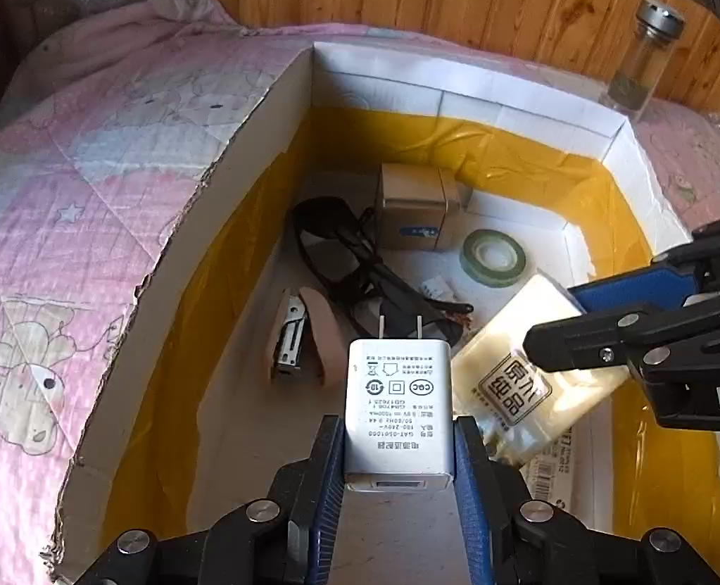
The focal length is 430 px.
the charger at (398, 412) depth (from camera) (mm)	114
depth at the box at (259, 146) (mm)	206
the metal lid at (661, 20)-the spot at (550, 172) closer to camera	spot at (550, 172)
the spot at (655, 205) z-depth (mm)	205
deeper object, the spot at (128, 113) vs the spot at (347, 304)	spot at (128, 113)
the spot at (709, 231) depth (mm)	127
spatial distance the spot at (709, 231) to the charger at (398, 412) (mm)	138
